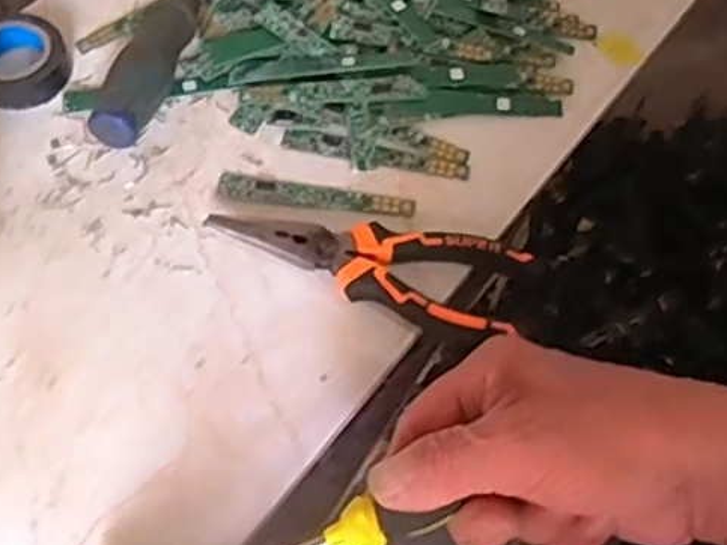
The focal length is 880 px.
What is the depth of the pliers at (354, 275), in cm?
42.3
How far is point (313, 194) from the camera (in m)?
0.449
